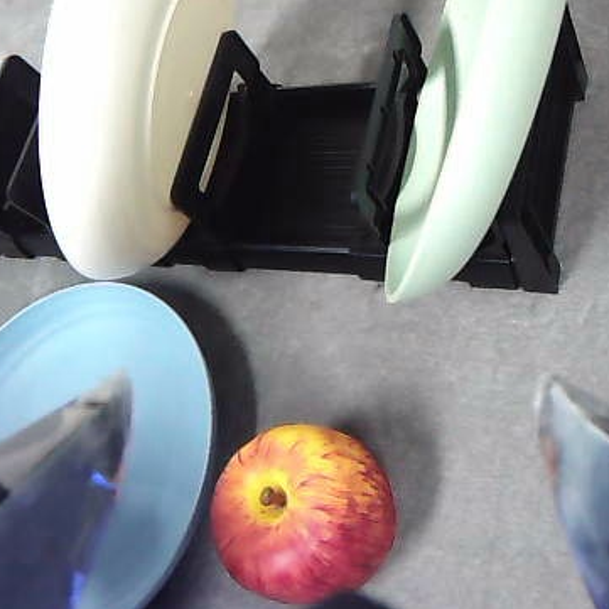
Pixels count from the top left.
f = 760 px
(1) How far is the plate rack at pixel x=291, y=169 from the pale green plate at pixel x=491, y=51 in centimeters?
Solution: ~24.3 centimeters
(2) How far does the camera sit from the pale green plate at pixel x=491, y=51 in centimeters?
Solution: Roughly 21.4 centimeters from the viewpoint.
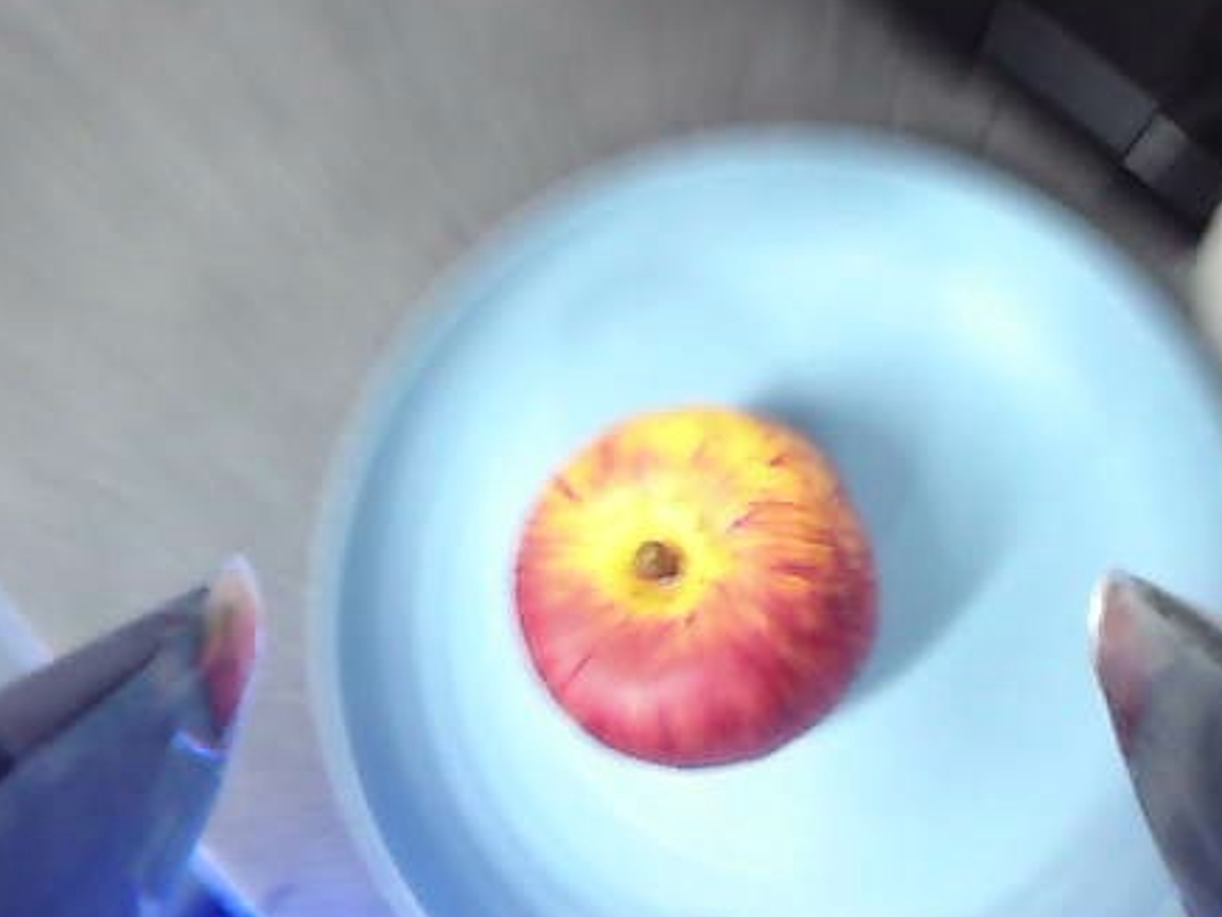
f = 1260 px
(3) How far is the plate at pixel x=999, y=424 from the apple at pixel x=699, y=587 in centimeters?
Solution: ~9.4 centimeters
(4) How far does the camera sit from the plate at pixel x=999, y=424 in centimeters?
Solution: Roughly 28.2 centimeters from the viewpoint.
